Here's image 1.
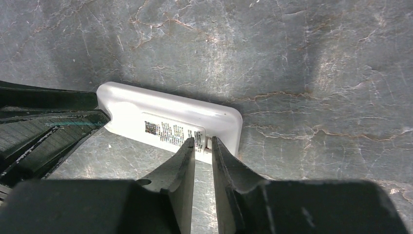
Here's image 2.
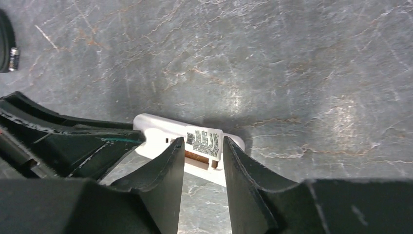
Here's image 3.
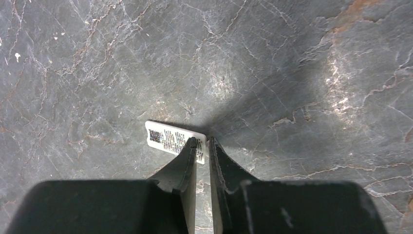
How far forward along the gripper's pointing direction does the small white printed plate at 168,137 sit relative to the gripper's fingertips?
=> 1.4cm from the fingertips.
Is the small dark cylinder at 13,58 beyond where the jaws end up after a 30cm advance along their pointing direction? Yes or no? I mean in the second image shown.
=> No
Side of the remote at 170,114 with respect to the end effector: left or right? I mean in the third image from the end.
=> Left.
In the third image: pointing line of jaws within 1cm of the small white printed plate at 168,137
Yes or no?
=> No
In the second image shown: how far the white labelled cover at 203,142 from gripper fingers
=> That's about 3.2cm.
